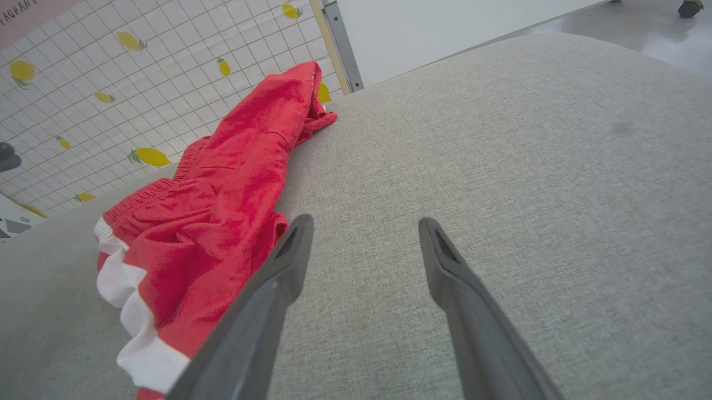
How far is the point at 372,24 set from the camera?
88.7cm

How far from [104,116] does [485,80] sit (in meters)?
1.031

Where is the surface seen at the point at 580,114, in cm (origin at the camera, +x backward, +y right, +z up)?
(-20.4, 17.0, 6.3)

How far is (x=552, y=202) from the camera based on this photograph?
0.159 metres

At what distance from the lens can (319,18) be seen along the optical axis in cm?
70.8

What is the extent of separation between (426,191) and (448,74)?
0.192 meters

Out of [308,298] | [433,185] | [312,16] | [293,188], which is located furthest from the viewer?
[312,16]

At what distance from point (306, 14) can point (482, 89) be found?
62.0 cm

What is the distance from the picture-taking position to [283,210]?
0.224 meters

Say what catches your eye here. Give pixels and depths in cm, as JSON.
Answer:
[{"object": "tiled partition", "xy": [139, 83], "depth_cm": 75.0}]

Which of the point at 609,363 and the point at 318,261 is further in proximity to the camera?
the point at 318,261

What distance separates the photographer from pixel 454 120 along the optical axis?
0.243m

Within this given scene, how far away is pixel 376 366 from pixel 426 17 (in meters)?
1.045

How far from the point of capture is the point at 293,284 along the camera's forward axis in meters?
0.082

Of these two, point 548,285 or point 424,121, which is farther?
point 424,121

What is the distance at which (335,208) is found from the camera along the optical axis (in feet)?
0.684

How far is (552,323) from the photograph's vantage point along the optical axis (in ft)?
0.391

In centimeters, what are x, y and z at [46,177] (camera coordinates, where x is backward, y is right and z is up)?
(-89.1, -106.0, 7.1)
